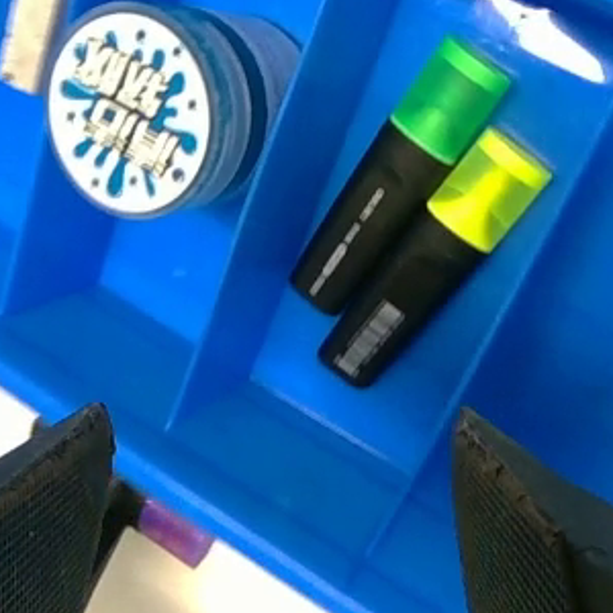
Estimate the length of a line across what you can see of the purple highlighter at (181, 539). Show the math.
Real size ≈ 3.6 cm
Edges: (142, 514), (206, 555)
Size in the image = √((206 − 142)² + (555 − 514)²) = 76 px
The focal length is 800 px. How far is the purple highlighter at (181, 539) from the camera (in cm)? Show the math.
Distance = focal length × real size ÷ size in the image = 800 × 3.6 ÷ 76 = 37.9 cm
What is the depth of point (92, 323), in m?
0.324
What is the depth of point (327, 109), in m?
0.261
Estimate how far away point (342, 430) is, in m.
0.322
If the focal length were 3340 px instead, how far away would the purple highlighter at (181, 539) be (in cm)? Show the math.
Distance = focal length × real size ÷ size in the image = 3340 × 3.6 ÷ 76 = 158.2 cm
